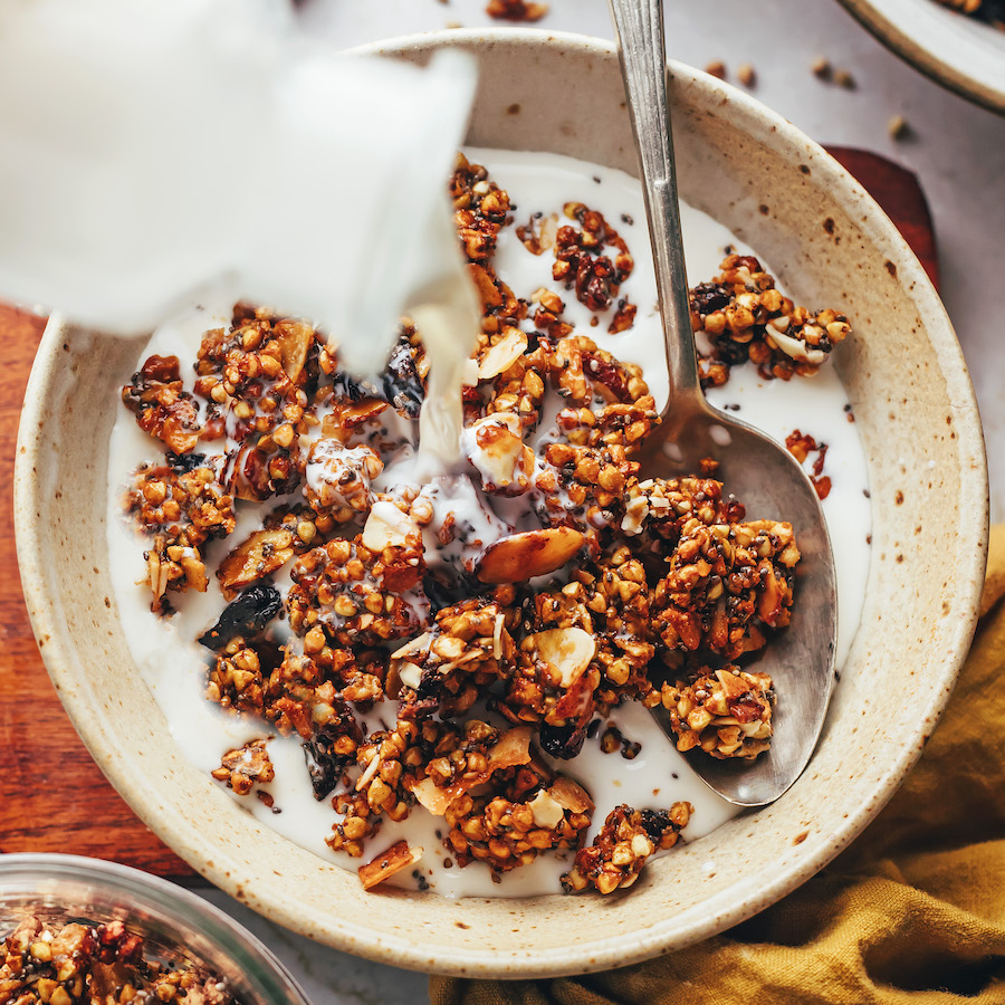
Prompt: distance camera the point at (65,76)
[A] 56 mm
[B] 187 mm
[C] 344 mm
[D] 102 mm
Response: [B] 187 mm

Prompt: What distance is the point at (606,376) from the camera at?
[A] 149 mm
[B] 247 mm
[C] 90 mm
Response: [B] 247 mm

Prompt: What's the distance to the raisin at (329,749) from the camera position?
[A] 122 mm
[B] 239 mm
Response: [B] 239 mm

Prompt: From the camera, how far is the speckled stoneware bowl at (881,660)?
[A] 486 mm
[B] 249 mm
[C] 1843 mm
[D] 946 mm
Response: [B] 249 mm

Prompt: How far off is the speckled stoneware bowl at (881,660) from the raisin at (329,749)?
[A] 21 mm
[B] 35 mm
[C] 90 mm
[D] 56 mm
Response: [C] 90 mm

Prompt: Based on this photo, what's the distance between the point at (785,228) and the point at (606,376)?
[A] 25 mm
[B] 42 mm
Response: [B] 42 mm

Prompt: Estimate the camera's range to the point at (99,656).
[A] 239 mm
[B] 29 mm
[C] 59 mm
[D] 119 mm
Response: [A] 239 mm

